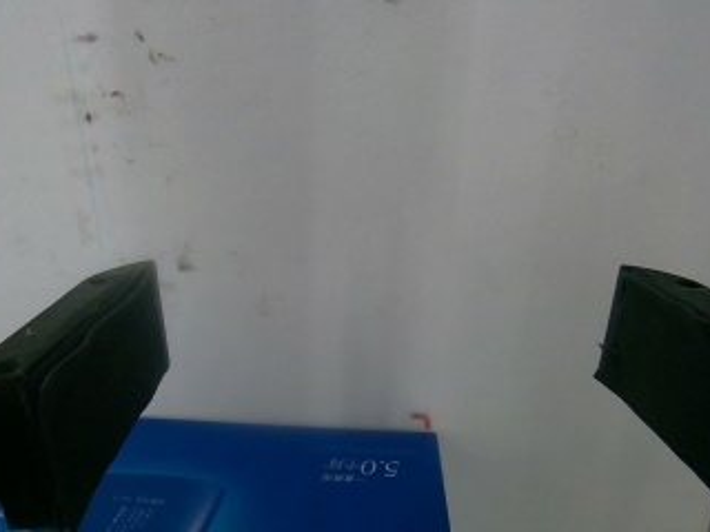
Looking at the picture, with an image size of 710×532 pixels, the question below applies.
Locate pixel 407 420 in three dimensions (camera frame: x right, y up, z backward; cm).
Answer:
(2.6, -7.6, -23.9)

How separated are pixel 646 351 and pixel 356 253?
142 millimetres

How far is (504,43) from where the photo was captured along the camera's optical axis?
18.8 centimetres

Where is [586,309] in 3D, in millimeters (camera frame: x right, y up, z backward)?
(103, -19, -217)

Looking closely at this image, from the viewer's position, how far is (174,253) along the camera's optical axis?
220 mm

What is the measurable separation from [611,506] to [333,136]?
9.02 inches

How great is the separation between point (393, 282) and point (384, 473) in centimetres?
8.4

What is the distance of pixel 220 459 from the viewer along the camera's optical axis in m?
0.219

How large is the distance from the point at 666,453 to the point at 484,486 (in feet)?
0.288

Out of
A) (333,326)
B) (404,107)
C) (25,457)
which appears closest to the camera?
(25,457)

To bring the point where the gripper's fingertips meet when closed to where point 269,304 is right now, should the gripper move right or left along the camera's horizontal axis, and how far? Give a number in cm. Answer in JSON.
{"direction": "left", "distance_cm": 4.5}

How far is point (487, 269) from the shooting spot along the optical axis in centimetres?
21.4

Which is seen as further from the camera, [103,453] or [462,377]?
[462,377]

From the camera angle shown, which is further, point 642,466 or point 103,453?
point 642,466

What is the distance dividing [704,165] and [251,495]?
228 mm

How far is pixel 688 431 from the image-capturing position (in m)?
0.076

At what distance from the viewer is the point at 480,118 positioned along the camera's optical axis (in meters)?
0.196

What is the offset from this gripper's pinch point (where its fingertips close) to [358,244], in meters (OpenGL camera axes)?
(-0.004, 0.017, -0.100)

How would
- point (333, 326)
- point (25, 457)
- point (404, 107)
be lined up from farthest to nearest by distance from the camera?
point (333, 326) > point (404, 107) > point (25, 457)

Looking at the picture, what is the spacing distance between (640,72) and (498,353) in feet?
0.422

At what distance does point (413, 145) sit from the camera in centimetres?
20.0

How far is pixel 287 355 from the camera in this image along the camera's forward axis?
0.232m

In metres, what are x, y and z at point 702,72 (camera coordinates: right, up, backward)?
(0.132, 0.074, -0.187)

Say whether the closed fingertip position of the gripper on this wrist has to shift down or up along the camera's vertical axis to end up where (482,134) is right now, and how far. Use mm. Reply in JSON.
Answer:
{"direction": "up", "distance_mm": 61}

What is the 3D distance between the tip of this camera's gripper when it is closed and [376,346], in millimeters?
118

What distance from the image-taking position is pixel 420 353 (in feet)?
0.747

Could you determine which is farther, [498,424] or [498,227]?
[498,424]
